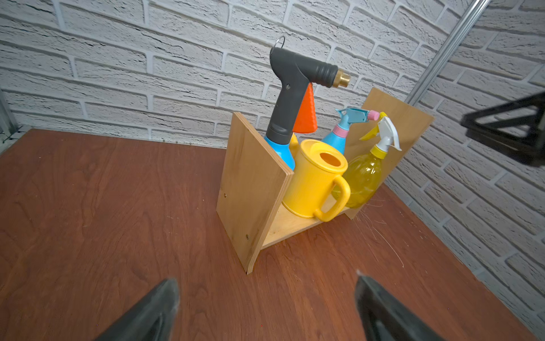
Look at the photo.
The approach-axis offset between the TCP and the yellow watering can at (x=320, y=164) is 231 mm.
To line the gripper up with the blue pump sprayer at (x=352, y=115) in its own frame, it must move 17 mm up.
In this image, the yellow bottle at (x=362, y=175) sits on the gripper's right.
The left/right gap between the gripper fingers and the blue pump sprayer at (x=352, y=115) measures 168 mm to the right.
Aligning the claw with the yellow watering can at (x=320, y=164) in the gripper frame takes 88 mm to the right and 40 mm down.
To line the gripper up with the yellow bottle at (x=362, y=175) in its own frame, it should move 214 mm to the right and 108 mm down.
